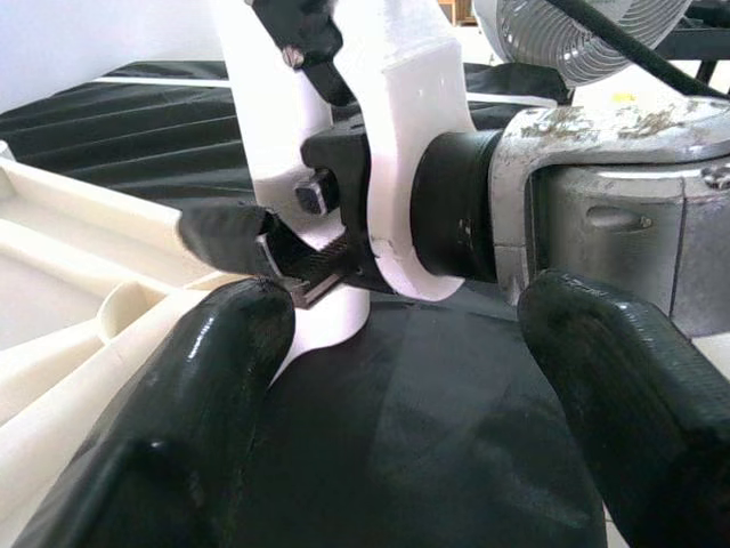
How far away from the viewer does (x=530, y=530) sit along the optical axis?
173mm

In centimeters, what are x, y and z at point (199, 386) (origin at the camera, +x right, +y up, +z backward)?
(-2.3, -1.5, -6.2)

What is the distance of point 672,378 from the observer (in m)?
0.06

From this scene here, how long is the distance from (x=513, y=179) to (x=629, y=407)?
5.4cm

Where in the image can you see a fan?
[559,46]

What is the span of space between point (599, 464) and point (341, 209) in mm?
86

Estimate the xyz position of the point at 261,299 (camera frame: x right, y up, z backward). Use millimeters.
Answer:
(-20, -5, -86)

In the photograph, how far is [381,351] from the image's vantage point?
0.26 metres

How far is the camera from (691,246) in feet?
0.29

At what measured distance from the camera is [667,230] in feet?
0.29

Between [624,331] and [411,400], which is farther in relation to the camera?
[411,400]

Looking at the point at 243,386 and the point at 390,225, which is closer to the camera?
the point at 243,386

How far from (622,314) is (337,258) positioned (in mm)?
78

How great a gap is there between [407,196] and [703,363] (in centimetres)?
7.6

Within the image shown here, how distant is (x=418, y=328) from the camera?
0.889ft

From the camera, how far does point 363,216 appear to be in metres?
0.12

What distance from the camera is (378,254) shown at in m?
0.13
